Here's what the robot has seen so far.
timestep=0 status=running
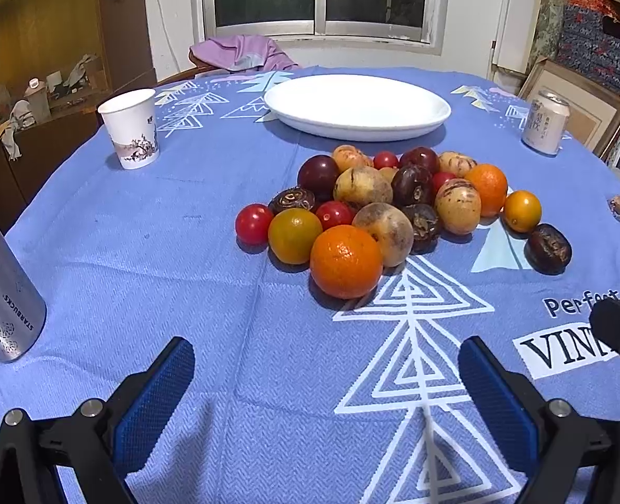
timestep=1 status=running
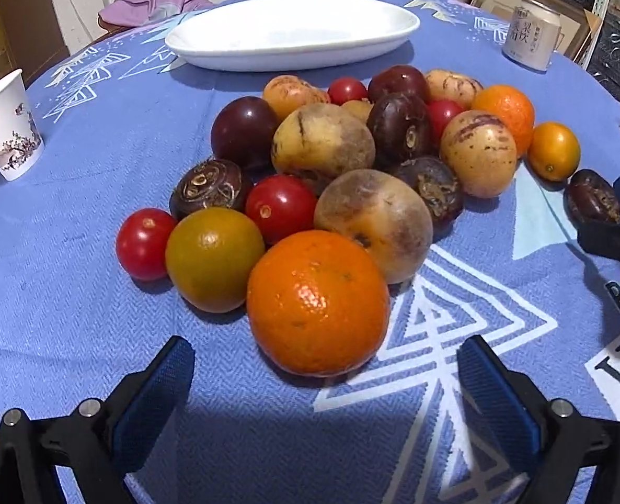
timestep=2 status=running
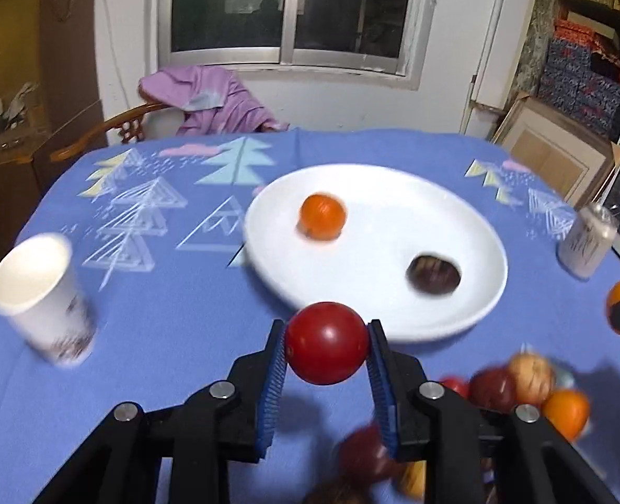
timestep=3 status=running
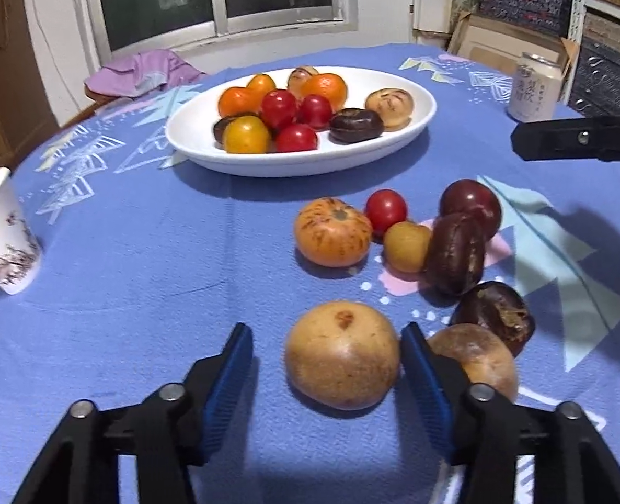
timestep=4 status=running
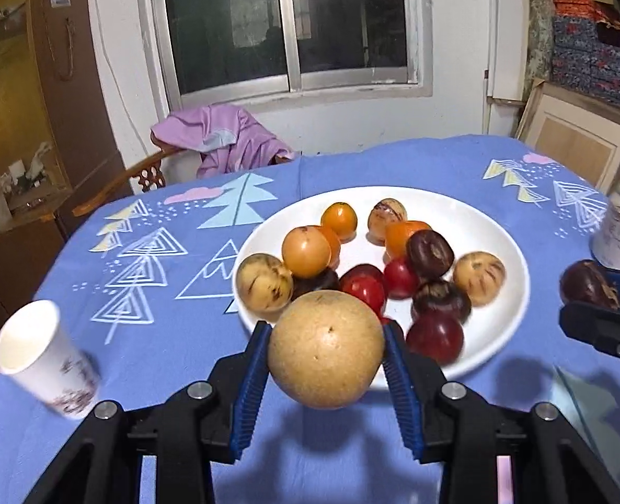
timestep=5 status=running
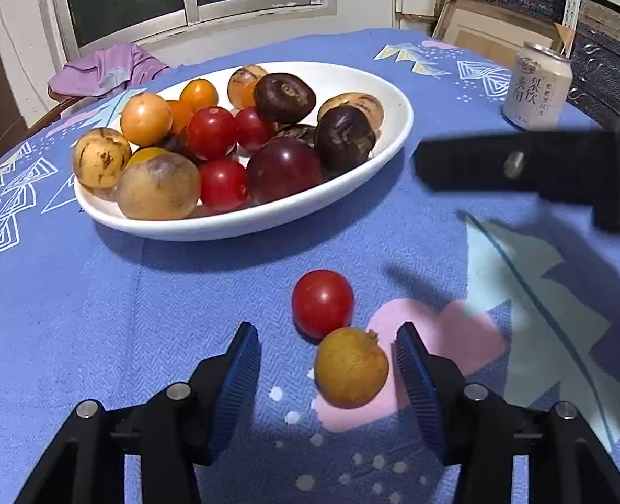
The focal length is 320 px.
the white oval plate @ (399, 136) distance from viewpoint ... 168 mm.
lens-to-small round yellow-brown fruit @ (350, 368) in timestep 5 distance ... 103 mm.
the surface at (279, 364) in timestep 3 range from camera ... 141 mm.
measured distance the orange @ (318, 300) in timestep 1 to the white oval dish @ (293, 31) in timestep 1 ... 336 mm.
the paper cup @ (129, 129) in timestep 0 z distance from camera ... 306 mm.
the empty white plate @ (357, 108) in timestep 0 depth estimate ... 442 mm.
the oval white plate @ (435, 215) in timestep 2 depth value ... 361 mm.
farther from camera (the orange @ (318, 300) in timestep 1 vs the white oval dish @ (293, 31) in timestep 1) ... The white oval dish.
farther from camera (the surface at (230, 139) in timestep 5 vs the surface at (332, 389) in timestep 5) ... The surface at (230, 139) in timestep 5.
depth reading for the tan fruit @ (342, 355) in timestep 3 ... 104 mm.
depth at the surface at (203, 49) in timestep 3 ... 1081 mm.
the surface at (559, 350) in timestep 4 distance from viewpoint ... 197 mm.
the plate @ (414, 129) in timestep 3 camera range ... 210 mm.
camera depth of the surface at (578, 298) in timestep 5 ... 134 mm.
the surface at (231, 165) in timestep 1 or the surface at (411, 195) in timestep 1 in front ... The surface at (411, 195) in timestep 1.
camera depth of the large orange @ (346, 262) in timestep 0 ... 182 mm.
